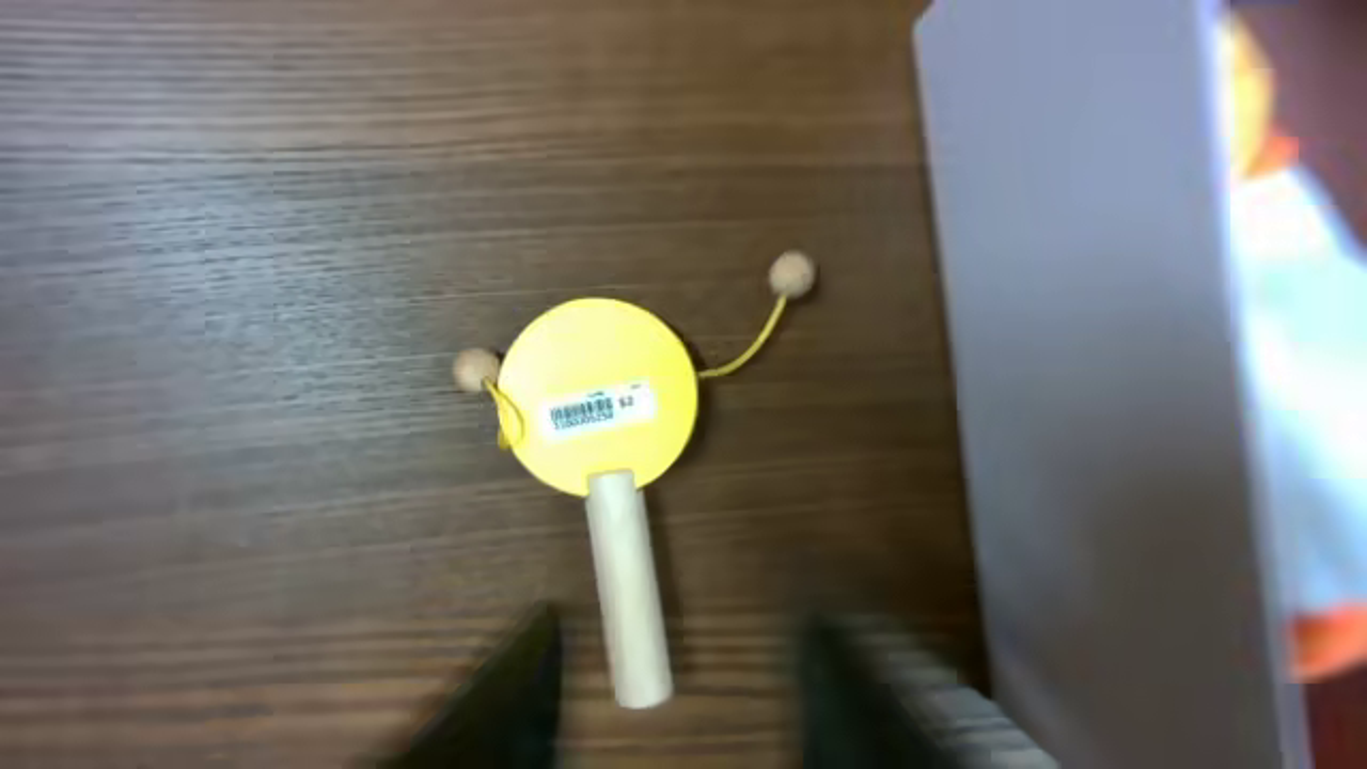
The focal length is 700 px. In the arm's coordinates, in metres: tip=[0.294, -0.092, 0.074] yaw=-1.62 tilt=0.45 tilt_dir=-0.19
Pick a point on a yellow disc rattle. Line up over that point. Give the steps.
Yellow disc rattle: at (590, 385)
Going straight down, the gripper lands at: (657, 510)
Error right in the picture ≈ -0.018 m
Error up in the picture ≈ 0.033 m
Picture right, in the arm's axes = (cos(yaw), sin(yaw)) = (cos(-1.62), sin(-1.62)) = (-0.049, -0.999)
Picture up, in the arm's axes = (-sin(yaw), cos(yaw)) = (0.999, -0.049)
Move = error right · picture right + error up · picture up = -0.018 · (-0.049, -0.999) + 0.033 · (0.999, -0.049) = (0.034, 0.016) m
New position = tip + move = (0.294, -0.092) + (0.034, 0.016) = (0.328, -0.076) m
Length of the move = √(0.034² + 0.016²) = 0.038 m
Already lined up (within 0.02 m)? 0.038 ≥ 0.02, so no
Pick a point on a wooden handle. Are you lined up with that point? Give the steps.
Wooden handle: at (620, 530)
Going straight down, the gripper lands at: (657, 510)
Error right in the picture ≈ -0.010 m
Error up in the picture ≈ -0.001 m
Picture right, in the arm's axes = (cos(yaw), sin(yaw)) = (cos(-1.62), sin(-1.62)) = (-0.049, -0.999)
Picture up, in the arm's axes = (-sin(yaw), cos(yaw)) = (0.999, -0.049)
Move = error right · picture right + error up · picture up = -0.010 · (-0.049, -0.999) + (-0.001) · (0.999, -0.049) = (-0.001, 0.010) m
New position = tip + move = (0.294, -0.092) + (-0.001, 0.010) = (0.293, -0.082) m
Length of the move = √((-0.001)² + 0.010²) = 0.010 m
Lined up (within 0.02 m)? 0.010 < 0.02, so yes
